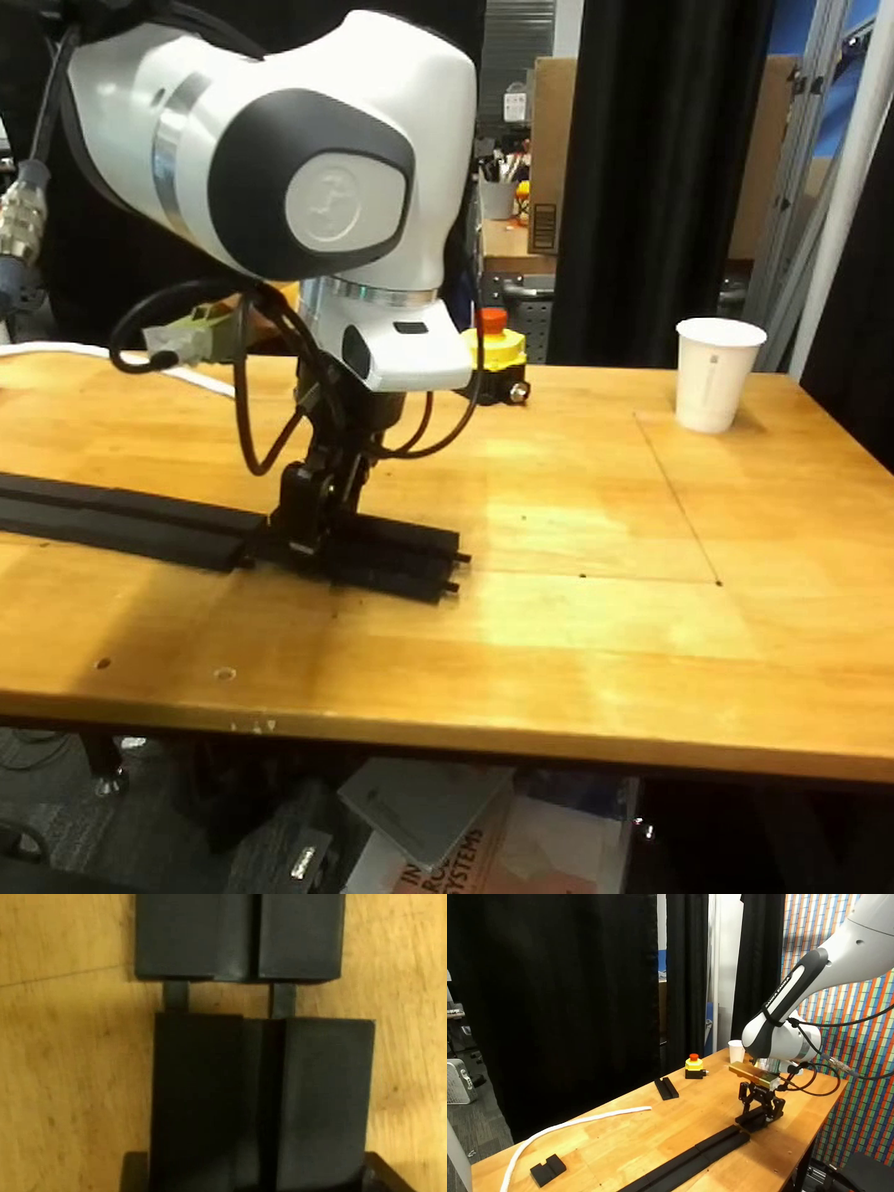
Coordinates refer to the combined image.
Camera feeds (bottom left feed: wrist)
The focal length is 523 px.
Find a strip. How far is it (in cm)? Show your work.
Location: (302, 913)
Edges: (260, 912), (344, 916)
Apparent span = sqrt((344 - 260)^2 + (916 - 912)^2) = 84 px
Actual span: about 2.4 cm
Distance = focal length * actual span / apparent span = 523 * 2.4 / 84 = 14.9 cm
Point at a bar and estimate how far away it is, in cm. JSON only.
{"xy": [327, 1098], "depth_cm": 14.5}
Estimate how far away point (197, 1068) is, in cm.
14.2
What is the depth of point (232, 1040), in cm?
14.1
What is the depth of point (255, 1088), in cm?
14.9
